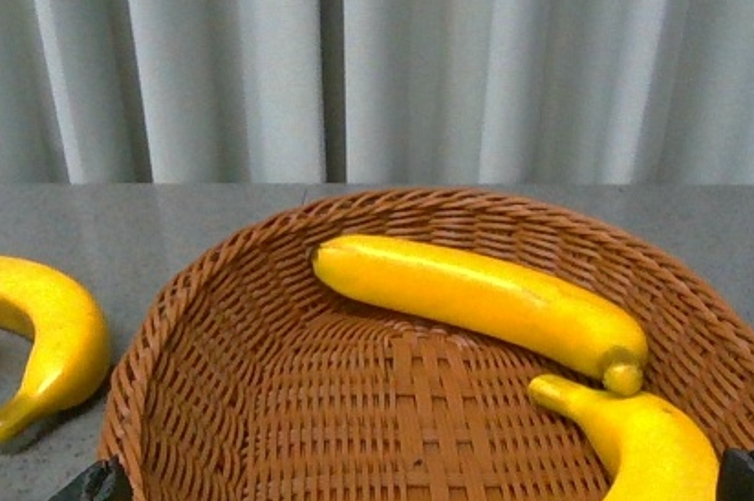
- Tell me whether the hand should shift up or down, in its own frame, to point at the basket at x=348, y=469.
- down
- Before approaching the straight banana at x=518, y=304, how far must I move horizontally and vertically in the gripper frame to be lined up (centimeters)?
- 7.9 cm to the right, 11.1 cm down
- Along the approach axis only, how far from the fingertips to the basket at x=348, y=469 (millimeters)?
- 162 mm
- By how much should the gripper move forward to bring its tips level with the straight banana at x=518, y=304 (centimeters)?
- 24.2 cm
